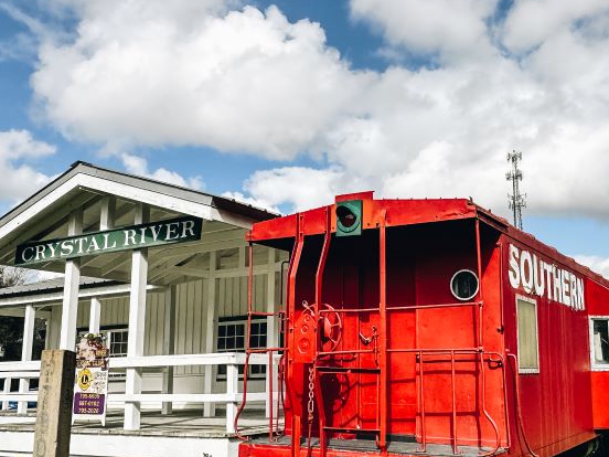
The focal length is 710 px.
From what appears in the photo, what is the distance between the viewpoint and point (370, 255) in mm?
7038

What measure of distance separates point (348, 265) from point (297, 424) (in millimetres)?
1759

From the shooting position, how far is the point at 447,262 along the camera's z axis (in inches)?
258

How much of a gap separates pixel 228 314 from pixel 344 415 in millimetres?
6412

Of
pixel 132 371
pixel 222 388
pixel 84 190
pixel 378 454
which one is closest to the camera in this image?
pixel 378 454

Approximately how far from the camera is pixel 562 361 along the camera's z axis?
25.0 ft

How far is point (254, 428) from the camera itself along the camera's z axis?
8555 millimetres

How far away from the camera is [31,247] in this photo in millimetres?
11423

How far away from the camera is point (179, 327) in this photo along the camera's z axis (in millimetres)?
13967

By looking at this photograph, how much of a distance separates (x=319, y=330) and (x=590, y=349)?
4.64m

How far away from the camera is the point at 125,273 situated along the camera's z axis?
13996 millimetres

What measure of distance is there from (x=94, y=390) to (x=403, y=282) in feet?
16.4

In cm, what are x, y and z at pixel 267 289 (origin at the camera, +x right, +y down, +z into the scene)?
(-61, 104, 1211)

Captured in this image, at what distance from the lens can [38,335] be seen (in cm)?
3811

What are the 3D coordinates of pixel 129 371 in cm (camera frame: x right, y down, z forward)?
(-217, 179, 910)

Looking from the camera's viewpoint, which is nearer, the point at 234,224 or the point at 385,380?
the point at 385,380

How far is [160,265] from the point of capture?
12.7m

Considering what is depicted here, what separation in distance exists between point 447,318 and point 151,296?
9553 mm

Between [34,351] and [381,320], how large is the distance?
34.8 meters

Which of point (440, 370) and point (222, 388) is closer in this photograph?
point (440, 370)

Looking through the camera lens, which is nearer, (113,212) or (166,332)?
(113,212)

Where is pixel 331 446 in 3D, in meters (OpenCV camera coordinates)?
(0.25, 1.94, 6.28)

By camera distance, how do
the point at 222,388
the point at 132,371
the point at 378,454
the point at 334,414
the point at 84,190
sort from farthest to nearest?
1. the point at 222,388
2. the point at 84,190
3. the point at 132,371
4. the point at 334,414
5. the point at 378,454
